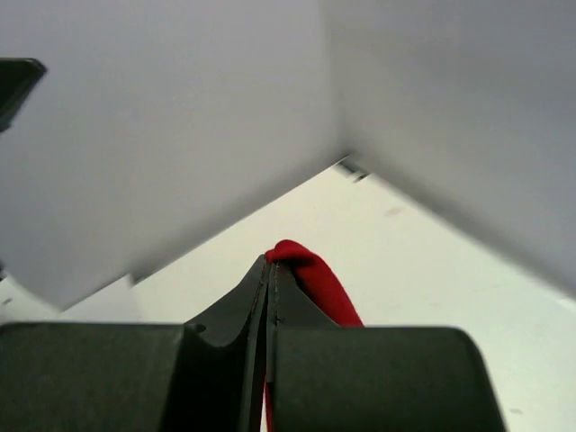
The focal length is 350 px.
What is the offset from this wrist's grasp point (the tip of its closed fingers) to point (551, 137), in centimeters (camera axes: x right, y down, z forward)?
(40.3, -14.4, 37.6)

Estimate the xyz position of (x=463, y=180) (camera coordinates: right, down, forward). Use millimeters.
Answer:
(369, -86, 735)

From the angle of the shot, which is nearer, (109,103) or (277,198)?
(109,103)

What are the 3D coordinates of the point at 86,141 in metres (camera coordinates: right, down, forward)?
(-0.419, -0.166, 0.726)

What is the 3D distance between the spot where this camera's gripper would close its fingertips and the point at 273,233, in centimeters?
77.4

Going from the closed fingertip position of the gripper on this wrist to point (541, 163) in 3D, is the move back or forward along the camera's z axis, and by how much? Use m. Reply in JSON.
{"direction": "forward", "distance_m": 0.411}

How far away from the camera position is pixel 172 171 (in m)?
0.862

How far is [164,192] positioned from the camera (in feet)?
2.891

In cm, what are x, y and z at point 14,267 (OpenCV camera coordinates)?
(-62.4, 10.6, 79.5)

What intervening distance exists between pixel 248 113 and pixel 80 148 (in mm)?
386

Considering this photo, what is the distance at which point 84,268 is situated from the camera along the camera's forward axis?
2.903 ft

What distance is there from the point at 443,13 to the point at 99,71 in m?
0.626

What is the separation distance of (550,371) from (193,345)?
2.347 ft

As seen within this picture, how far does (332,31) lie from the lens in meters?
0.846

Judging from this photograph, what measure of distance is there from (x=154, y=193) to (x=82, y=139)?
0.202 metres

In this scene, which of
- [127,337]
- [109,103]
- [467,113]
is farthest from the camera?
[109,103]

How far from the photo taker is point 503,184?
25.56 inches

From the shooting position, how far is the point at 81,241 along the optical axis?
842mm

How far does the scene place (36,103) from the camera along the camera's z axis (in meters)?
0.647

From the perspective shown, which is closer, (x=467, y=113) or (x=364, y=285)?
(x=467, y=113)

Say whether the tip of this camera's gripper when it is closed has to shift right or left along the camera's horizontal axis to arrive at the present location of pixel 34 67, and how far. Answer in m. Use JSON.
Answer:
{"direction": "left", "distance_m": 0.201}

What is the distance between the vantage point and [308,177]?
1.086 meters

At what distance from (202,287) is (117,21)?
58.1 centimetres

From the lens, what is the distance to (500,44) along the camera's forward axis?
51.5cm

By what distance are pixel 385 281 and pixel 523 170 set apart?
32.6cm

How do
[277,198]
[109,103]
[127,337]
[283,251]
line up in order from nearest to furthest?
1. [127,337]
2. [283,251]
3. [109,103]
4. [277,198]
